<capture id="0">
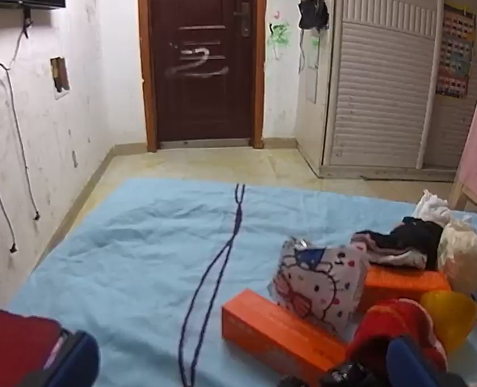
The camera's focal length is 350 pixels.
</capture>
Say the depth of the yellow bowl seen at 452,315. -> Roughly 16.8 cm.
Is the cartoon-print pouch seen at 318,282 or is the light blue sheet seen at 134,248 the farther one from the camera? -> The light blue sheet.
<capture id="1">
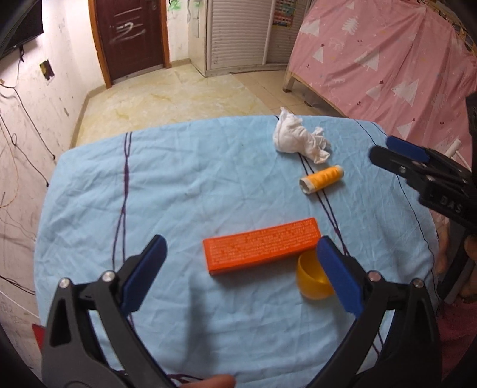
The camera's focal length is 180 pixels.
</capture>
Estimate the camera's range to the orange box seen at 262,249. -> Roughly 12.5 cm.
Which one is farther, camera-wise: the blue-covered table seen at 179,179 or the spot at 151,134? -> The spot at 151,134.
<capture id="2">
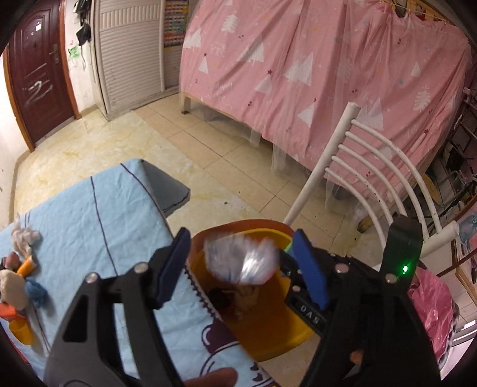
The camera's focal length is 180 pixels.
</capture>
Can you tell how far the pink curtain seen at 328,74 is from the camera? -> Roughly 80.1 cm.
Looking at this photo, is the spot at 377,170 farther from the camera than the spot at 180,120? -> No.
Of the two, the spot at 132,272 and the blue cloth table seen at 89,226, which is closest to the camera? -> The spot at 132,272.
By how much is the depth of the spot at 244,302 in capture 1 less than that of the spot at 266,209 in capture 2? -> 102.5 cm.
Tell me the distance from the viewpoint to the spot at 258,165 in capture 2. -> Roughly 138.7 cm.
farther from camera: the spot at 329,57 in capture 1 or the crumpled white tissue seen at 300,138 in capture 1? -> The spot at 329,57 in capture 1.
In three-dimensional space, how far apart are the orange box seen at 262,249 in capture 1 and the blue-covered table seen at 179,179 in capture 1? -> Roughly 10.5 cm.
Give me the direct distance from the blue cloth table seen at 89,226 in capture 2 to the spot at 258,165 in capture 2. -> Roughly 128.1 cm.
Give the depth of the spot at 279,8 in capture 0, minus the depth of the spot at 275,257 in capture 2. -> 209.0 cm.
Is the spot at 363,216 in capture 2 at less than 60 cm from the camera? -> No.
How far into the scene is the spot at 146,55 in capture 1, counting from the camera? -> Roughly 160.9 cm.
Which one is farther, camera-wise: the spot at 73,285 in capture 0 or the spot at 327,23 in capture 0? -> The spot at 327,23 in capture 0.
